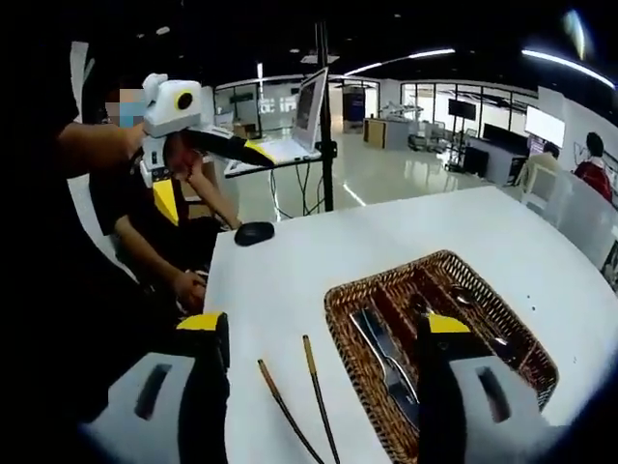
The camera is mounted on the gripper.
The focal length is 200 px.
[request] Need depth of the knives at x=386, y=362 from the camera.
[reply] 0.215m
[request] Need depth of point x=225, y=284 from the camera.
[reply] 0.350m
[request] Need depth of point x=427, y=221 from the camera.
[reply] 0.498m
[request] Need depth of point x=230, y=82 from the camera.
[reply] 4.864m
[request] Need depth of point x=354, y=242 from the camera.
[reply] 0.451m
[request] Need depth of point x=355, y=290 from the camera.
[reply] 0.293m
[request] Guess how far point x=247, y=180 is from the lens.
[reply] 3.250m
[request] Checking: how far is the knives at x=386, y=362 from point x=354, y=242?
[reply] 0.278m
